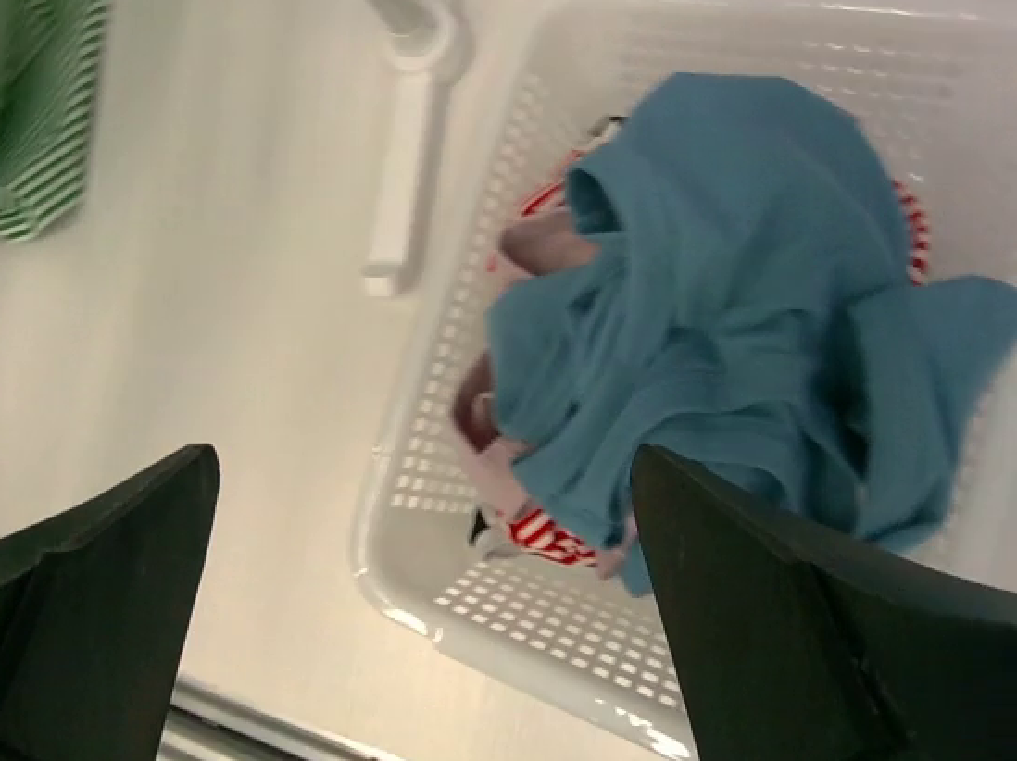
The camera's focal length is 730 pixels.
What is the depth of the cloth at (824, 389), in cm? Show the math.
Physical span ≈ 16.5 cm
Edge pixels: (595, 257), (954, 465)
Span in pixels = √((954 − 595)² + (465 − 257)²) = 415 px
Depth = focal length × physical span / span in pixels = 730 × 16.5 / 415 = 29.0 cm
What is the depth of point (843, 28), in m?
0.336
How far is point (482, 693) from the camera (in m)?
0.440
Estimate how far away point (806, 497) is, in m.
0.320
